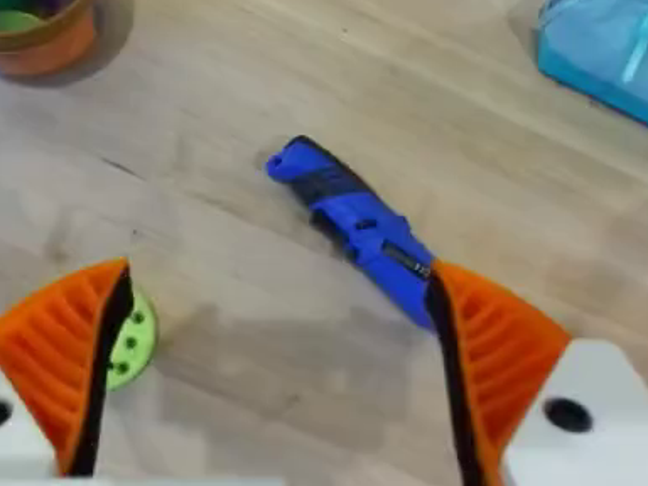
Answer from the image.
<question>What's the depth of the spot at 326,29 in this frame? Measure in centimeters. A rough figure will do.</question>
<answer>It's 54 cm away.</answer>
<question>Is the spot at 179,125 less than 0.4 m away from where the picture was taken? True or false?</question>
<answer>False</answer>
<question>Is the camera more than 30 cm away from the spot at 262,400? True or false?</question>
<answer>True</answer>
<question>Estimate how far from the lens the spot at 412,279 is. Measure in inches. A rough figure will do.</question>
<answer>The camera is 19 in from the spot at 412,279.</answer>
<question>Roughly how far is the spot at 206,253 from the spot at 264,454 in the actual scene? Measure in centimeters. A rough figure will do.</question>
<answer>Just about 16 cm.</answer>
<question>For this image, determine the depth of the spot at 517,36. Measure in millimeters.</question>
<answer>Roughly 579 mm.</answer>
